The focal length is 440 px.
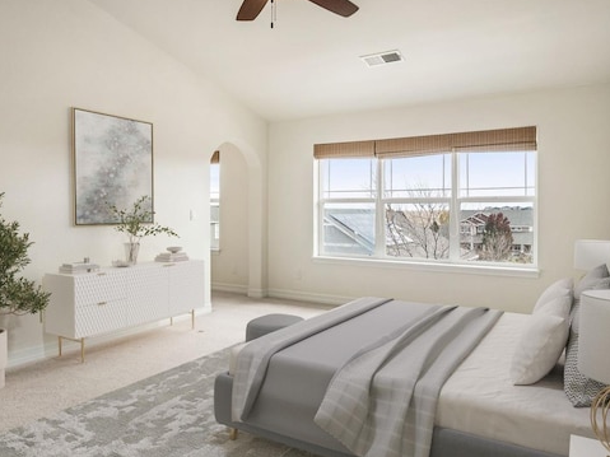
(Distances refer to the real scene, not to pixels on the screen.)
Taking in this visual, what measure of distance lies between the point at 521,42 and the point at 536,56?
0.29 metres

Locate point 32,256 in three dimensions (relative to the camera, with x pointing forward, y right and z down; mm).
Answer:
(3852, -2223, 227)

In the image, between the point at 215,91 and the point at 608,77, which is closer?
the point at 608,77

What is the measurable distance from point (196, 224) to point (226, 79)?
1.72m

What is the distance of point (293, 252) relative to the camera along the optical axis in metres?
6.19

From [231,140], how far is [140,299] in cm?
243

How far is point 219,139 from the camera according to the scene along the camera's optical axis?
5528 millimetres

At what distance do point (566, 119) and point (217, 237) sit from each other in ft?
16.8

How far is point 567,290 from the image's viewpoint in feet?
7.45

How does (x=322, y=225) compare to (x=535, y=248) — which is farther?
(x=322, y=225)

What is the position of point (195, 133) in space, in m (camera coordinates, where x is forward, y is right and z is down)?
(5.21, -1.24, -1.10)

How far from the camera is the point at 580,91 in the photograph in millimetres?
4196

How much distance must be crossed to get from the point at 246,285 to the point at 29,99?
12.4ft

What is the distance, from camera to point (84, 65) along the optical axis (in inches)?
164

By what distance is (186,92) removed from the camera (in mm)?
5066

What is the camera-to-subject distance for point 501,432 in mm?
1670

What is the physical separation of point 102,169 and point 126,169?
0.24 metres

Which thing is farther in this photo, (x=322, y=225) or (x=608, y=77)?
(x=322, y=225)

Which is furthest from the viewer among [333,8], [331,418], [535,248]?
[535,248]

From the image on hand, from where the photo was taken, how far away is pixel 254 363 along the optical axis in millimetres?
2256

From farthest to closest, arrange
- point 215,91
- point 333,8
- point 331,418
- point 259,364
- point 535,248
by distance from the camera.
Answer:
point 215,91
point 535,248
point 333,8
point 259,364
point 331,418

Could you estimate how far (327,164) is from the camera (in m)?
6.02

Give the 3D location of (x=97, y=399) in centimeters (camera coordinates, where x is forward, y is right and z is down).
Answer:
(305, -135, 111)
